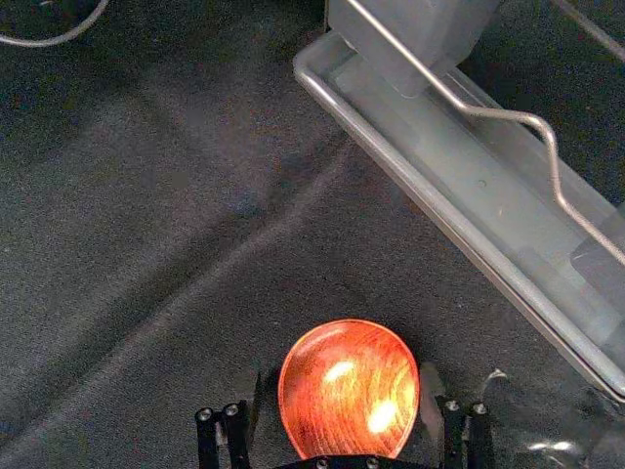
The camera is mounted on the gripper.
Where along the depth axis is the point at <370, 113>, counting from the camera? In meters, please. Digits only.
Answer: 0.210
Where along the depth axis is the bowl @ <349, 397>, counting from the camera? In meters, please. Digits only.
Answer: 0.170
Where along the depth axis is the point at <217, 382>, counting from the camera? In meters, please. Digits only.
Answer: 0.185
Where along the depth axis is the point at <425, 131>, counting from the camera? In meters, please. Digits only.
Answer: 0.209
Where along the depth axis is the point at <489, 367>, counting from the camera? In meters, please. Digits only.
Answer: 0.189
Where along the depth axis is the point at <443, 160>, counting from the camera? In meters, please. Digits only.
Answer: 0.206
